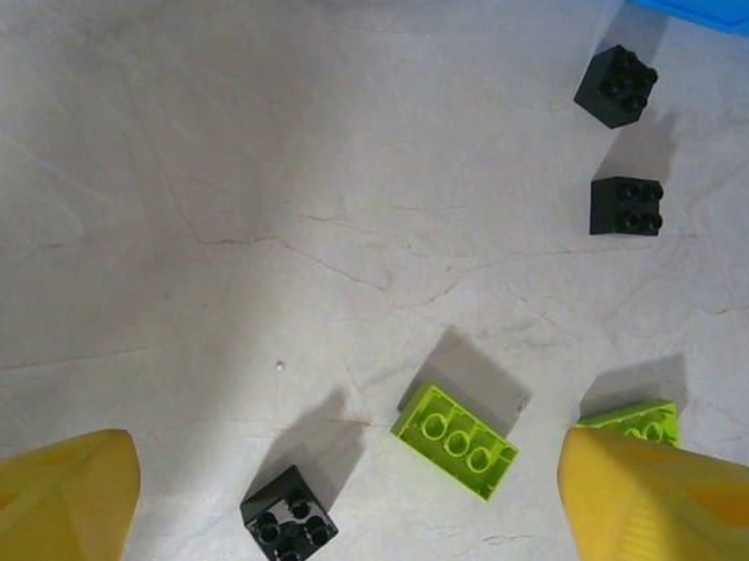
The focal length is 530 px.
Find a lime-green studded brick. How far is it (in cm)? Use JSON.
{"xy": [436, 426], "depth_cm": 26.4}
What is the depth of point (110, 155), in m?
0.23
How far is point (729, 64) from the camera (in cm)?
33.5
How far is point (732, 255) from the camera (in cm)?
33.5
